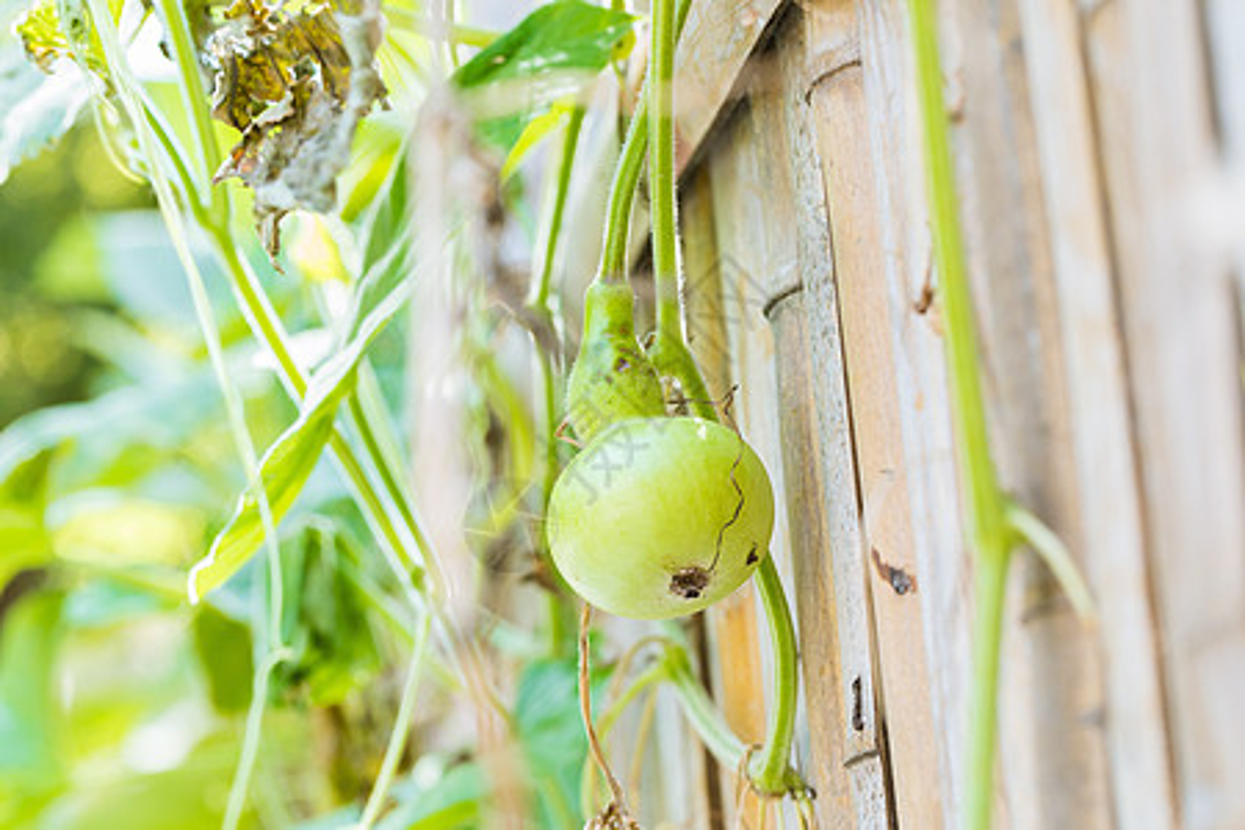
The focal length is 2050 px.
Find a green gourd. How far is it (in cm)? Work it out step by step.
Location: (659, 515)
Edges: (551, 551), (767, 482)
Size in the image = √((767 − 551)² + (551 − 482)²) = 227 px
Physical size ≈ 8.2 cm
Depth = focal length × physical size / size in the image = 2050 × 8.2 / 227 = 74.1 cm
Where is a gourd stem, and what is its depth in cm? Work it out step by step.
Location: (781, 684)
Edges: (773, 560), (776, 792)
Size in the image = √((776 − 773)² + (792 − 560)²) = 232 px
Physical size ≈ 9.3 cm
Depth = focal length × physical size / size in the image = 2050 × 9.3 / 232 = 82.2 cm
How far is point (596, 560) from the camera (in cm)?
74.7
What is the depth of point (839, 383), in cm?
80.2
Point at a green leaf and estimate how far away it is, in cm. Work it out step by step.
Location: (314, 413)
Edges: (197, 596), (402, 175)
Size in the image = √((402 − 197)² + (596 − 175)²) = 468 px
Physical size ≈ 21.3 cm
Depth = focal length × physical size / size in the image = 2050 × 21.3 / 468 = 93.3 cm
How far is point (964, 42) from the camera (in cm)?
64.2
